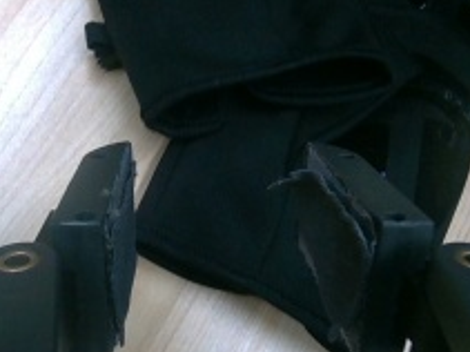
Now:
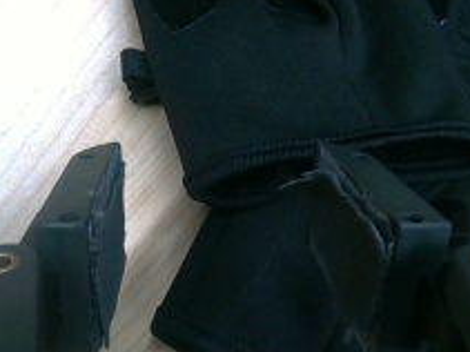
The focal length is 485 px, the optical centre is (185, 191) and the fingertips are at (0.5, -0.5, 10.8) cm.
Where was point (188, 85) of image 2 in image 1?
[138, 40]
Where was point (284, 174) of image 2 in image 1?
[224, 107]
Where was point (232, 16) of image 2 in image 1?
out of view
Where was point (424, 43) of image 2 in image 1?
out of view
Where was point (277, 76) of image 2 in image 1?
[212, 30]
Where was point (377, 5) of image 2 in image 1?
out of view
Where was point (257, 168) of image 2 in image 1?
[196, 94]
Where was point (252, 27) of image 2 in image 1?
out of view
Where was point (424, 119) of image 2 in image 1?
[333, 45]
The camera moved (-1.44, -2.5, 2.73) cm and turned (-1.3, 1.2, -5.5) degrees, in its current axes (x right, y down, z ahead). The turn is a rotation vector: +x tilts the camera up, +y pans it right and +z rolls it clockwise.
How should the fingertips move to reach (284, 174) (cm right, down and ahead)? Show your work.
In image 1: (224, 107)
Lens distortion: small
With the camera's turn undone = (224, 107) rotated by (1.3, -1.2, 5.5) degrees = (222, 99)
Parallax in y = 99 - 174 = -75 px
Pixels from centre = 99 - 191 = -92 px
Depth = (focal length × move down - pixels from centre × move ahead) / parallax = (485 × (-2.5) - (-92) × 2.73) / (-75) = (-1212.5 - (-251.16)) / (-75) = -961.34 / (-75) = 12.8 cm
Right of the camera = (x - centre x) × depth / focal length = (284 - 185) × 12.8 / 485 = 2.6 cm
Down from the camera = (y - centre y) × depth / focal length = (174 - 191) × 12.8 / 485 = -0.4 cm
Offset = (right, down, depth) - fingertips = (2.6, -0.4, 12.8) - (0.5, -0.5, 10.8) = (2.1, 0.1, 2.0) cm
Between the fingers? no
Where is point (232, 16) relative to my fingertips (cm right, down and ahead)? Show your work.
In image 1: out of view, so can't triangulate
Depth ≈ 13.9 cm
Right of the camera = (x - centre x) × depth / focal length = (232 - 185) × 13.9 / 485 = 1.3 cm
Down from the camera = (y - centre y) × depth / focal length = (16 - 191) × 13.9 / 485 = -5.0 cm
Offset = (right, down, depth) - fingertips = (1.3, -5.0, 13.9) - (0.5, -0.5, 10.8) = (0.8, -4.5, 3.1) cm
Between the fingers? no
